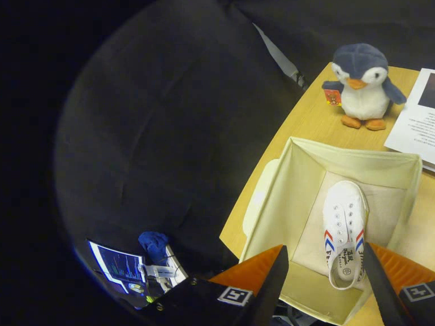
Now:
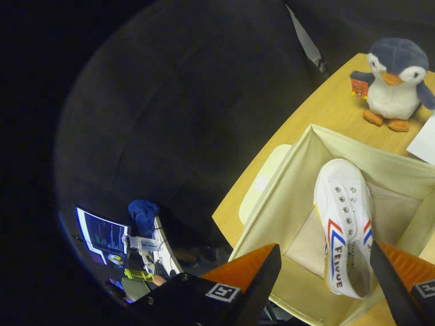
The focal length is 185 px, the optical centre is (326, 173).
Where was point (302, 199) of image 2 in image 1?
[296, 205]
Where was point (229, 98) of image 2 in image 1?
[216, 123]
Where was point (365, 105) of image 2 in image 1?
[341, 112]
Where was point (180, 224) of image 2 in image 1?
[190, 251]
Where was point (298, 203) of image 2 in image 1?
[293, 209]
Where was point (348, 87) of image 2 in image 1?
[323, 97]
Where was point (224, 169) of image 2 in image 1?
[224, 192]
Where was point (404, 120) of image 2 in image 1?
[380, 119]
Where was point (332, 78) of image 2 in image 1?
[309, 90]
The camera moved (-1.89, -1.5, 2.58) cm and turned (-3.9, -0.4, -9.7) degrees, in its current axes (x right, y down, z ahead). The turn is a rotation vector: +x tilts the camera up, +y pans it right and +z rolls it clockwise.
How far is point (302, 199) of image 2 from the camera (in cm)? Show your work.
Same point in image 1: (296, 205)
Lens distortion: too large to triangulate
Depth by eye ~ 29.5 cm
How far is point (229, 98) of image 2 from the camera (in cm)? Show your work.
Same point in image 1: (216, 123)
Lens distortion: too large to triangulate
Depth by eye ~ 61.0 cm
